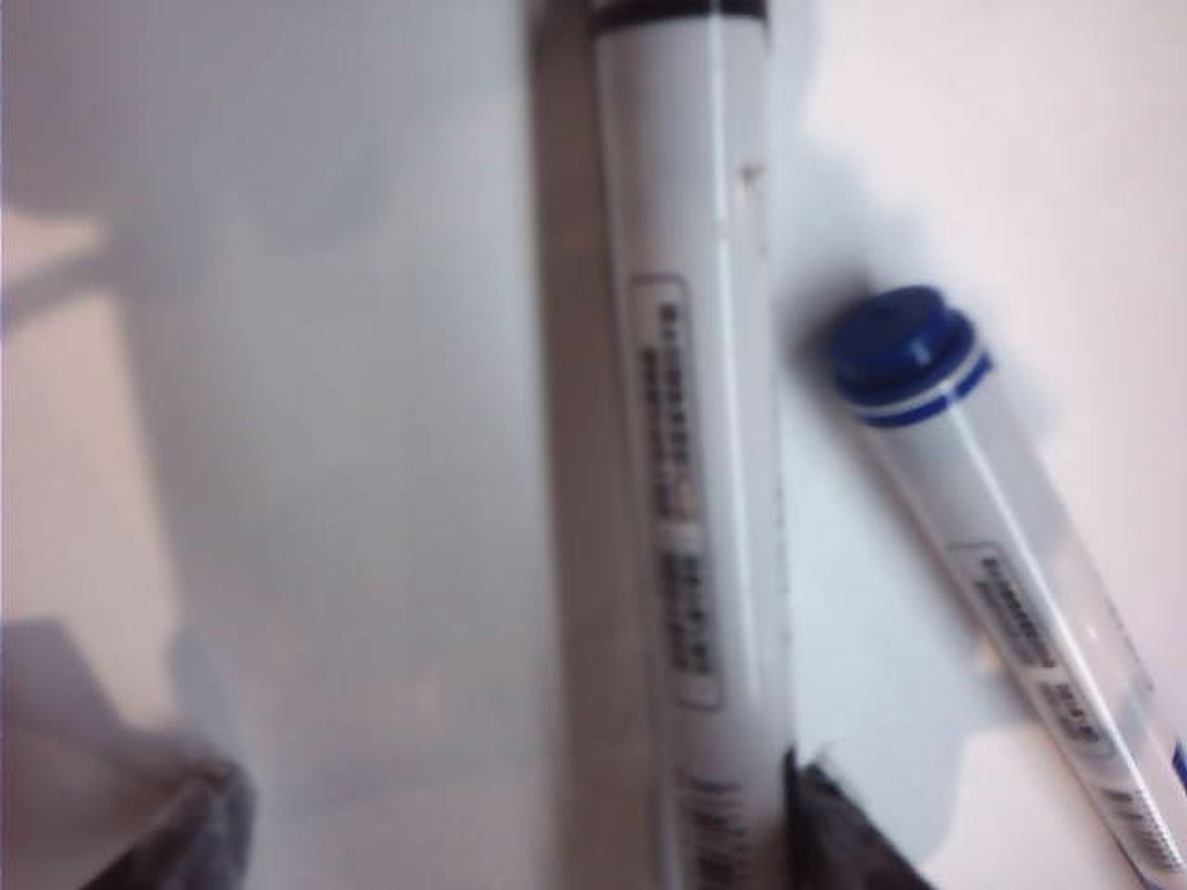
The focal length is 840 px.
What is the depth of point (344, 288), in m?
0.08
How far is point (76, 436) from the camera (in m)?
0.08
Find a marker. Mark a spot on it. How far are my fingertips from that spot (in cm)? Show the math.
Where the fingertips would meet: at (525, 770), depth ≈ 9.6 cm
Marker: at (681, 63), depth ≈ 6.8 cm
Ahead = object depth - fingertip depth = 6.8 - 9.6 = -2.8 cm
Right of the fingertips ≈ 1.5 cm
Down from the fingertips ≈ -6.8 cm
Distance = √(ahead² + right² + down²) = √((-2.8)² + 1.5² + (-6.8)²) = 7.5 cm
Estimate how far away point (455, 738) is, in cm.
10.3
